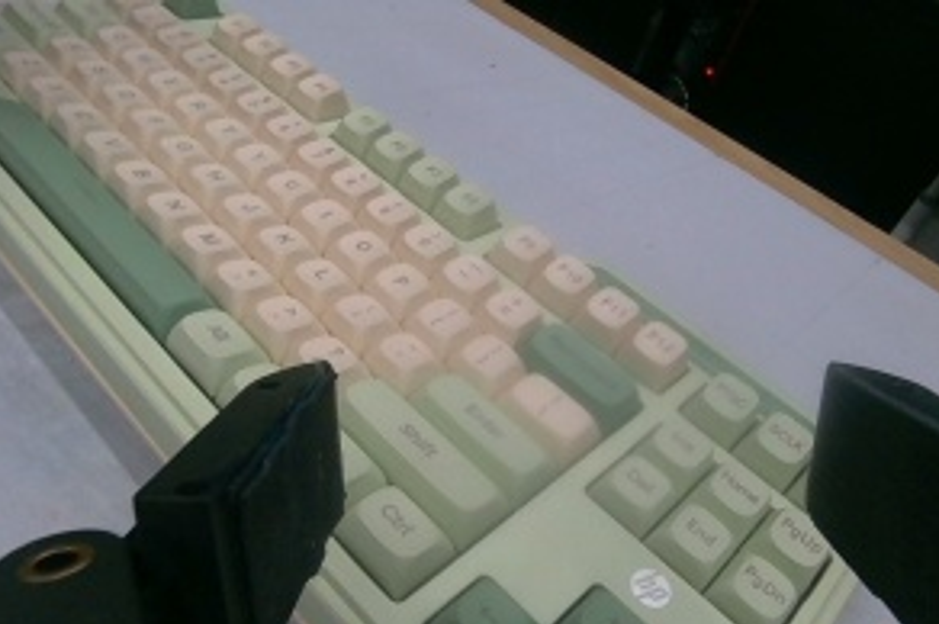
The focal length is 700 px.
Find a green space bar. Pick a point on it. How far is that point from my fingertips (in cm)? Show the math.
Where the fingertips would meet: at (574, 426), depth ~ 11.2 cm
Green space bar: at (162, 297), depth ~ 18.3 cm
Forward = object depth - fingertip depth = 18.3 - 11.2 = 7.1 cm
Right of the fingertips ~ -10.2 cm
Down from the fingertips ~ -3.0 cm
Straight-line distance = sqrt(forward**2 + right**2 + down**2) = sqrt(7.1**2 + (-10.2)**2 + (-3.0)**2) = 12.8 cm
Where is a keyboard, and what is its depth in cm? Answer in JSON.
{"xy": [574, 596], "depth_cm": 15.9}
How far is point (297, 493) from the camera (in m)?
0.083
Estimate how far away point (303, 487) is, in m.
0.085
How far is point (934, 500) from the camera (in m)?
0.078
